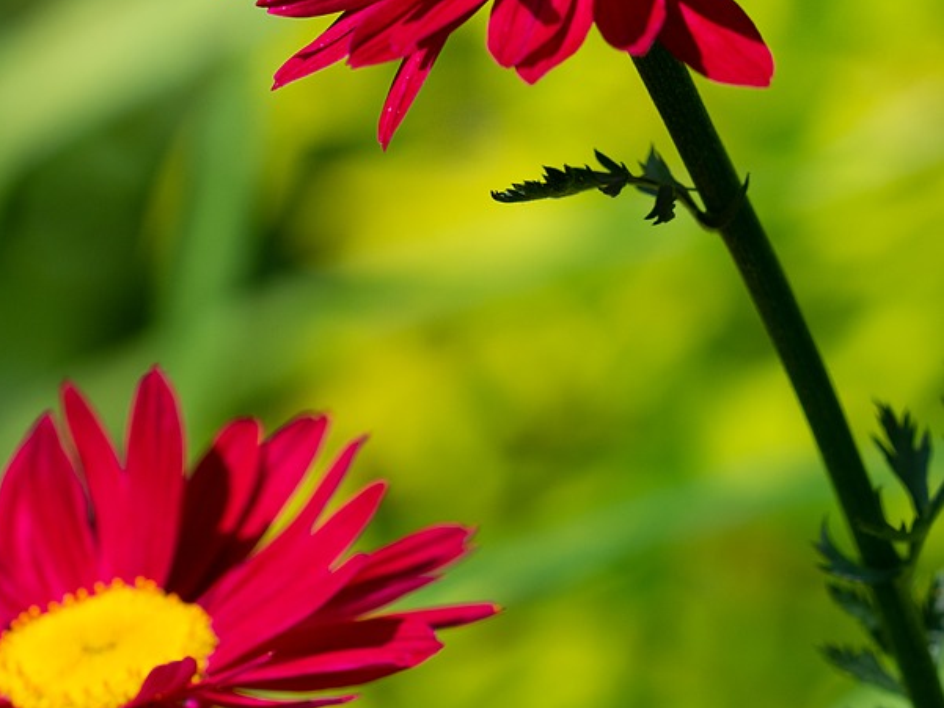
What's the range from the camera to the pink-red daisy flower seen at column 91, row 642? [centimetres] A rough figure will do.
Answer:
That's 30 cm.
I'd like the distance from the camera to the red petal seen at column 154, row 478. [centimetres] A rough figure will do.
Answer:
It's roughly 32 cm from the lens.
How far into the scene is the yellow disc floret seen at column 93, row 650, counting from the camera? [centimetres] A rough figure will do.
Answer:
Somewhere near 30 cm.
